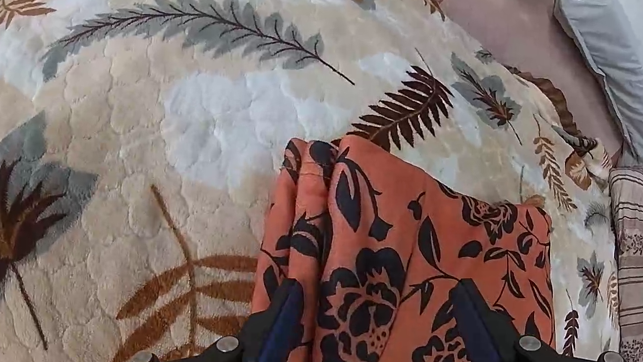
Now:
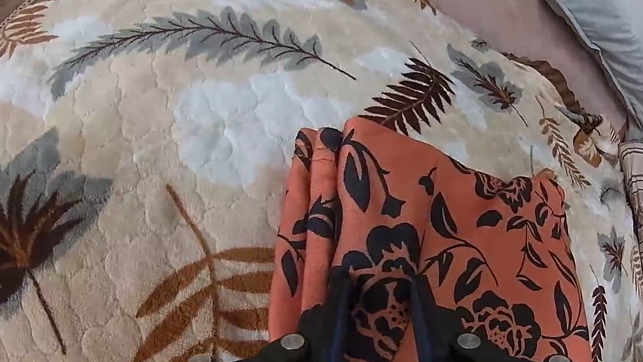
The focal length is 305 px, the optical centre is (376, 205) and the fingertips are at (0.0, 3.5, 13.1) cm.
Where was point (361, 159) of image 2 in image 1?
[353, 178]
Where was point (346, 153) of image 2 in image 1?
[340, 171]
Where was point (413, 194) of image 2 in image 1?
[400, 218]
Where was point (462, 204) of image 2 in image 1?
[448, 230]
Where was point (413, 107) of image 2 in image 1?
[409, 117]
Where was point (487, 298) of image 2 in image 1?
[459, 328]
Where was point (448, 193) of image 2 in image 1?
[436, 218]
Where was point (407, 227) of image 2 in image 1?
[390, 252]
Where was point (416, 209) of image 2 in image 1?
[403, 233]
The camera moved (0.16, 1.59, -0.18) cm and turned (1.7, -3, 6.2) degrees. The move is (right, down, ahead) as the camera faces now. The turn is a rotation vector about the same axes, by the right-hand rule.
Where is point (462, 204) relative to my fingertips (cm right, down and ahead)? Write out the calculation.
Match in image 1: (448, 230)
Lens distortion: small
Without the rotation = (448, 230) rotated by (-1.7, 3, -6.2) degrees = (468, 231)
Disparity in y = 231 − 204 = 27 px
Pixels from centre = 231 − 205 = 26 px
Depth = (focal length × move down − pixels from centre × move ahead) ÷ disparity = (305 × 1.59 − 26 × (-0.18)) ÷ 27 = (484.95 − (-4.68)) ÷ 27 = 489.63 ÷ 27 = 18.1 cm
Right of the camera = (x − centre x) × depth ÷ focal length = (462 − 376) × 18.1 ÷ 305 = 5.1 cm
Down from the camera = (y − centre y) × depth ÷ focal length = (204 − 205) × 18.1 ÷ 305 = -0.1 cm
Offset = (right, down, depth) − fingertips = (5.1, -0.1, 18.1) − (0.0, 3.5, 13.1) = (5.1, -3.6, 5.0) cm
Between the fingers? no
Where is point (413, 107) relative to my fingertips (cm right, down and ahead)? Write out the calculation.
Match in image 1: (409, 117)
Lens distortion: too large to triangulate
Depth ≈ 27.2 cm
Right of the camera ≈ 3.4 cm
Down from the camera ≈ -9.2 cm
Offset = (right, down, depth) − fingertips = (3.4, -9.2, 27.2) − (0.0, 3.5, 13.1) = (3.4, -12.7, 14.1) cm
Between the fingers? no
